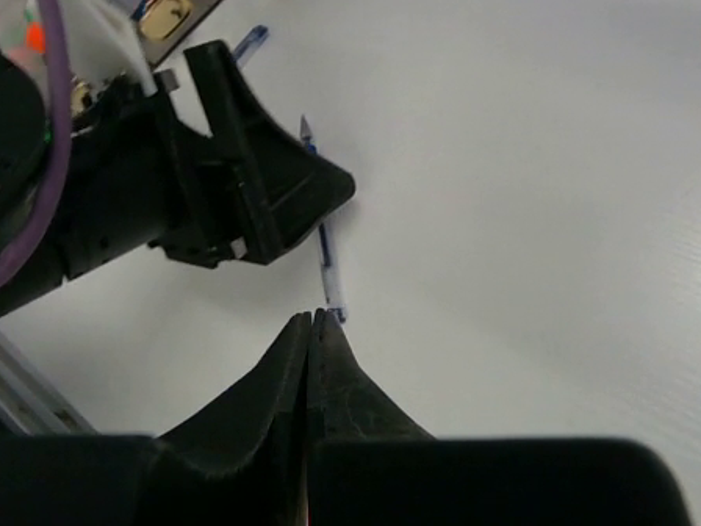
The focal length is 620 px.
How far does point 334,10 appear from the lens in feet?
1.339

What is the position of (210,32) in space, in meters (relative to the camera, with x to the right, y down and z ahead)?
(-0.105, -0.172, 0.453)

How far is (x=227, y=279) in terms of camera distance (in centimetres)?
39.1

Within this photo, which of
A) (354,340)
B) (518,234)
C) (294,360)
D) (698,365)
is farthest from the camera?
(354,340)

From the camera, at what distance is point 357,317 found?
1.134 feet

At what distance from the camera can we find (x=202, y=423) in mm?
83

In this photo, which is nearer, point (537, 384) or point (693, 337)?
point (693, 337)

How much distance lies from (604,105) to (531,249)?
3.30 inches

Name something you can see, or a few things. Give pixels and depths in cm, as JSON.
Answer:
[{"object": "pen", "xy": [329, 270], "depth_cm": 36.0}]

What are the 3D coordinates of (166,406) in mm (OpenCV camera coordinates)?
(-115, 89, 386)

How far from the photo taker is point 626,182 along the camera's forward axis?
0.993ft

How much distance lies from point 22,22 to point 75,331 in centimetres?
29.5

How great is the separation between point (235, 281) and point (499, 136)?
0.181 meters

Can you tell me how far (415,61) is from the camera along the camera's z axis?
0.371 m

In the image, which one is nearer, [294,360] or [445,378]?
[294,360]

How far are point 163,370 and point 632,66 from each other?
324mm

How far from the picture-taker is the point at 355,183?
0.345 metres

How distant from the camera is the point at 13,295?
0.231 m
